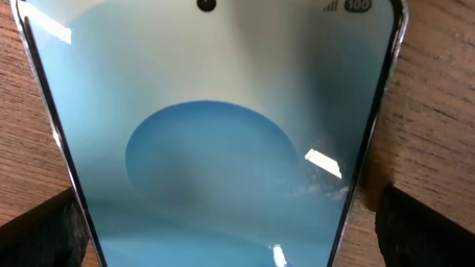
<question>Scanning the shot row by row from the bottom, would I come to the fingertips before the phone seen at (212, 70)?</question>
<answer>yes</answer>
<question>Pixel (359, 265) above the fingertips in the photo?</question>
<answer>no</answer>
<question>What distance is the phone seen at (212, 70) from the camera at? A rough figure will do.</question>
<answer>0.07 m</answer>
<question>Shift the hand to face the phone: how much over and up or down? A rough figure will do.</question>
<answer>0.00 m to the left, then 0.04 m up</answer>
